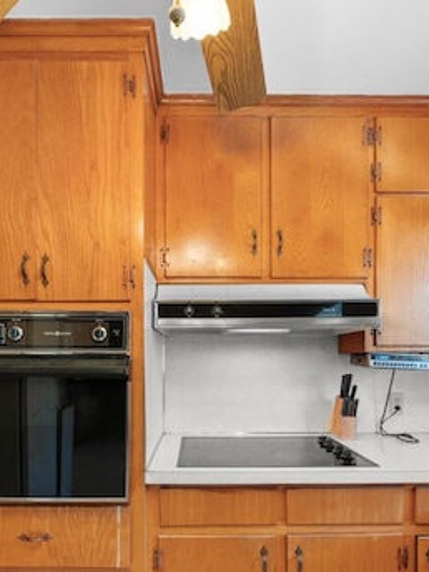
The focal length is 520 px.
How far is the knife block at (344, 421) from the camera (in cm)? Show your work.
Opposite edges: (343, 398), (341, 438)
Real size ≈ 18.6 cm
Size in the image = √((343 - 341)² + (438 - 398)²) = 40 px
Depth = focal length × real size / size in the image = 520 × 18.6 / 40 = 241.8 cm
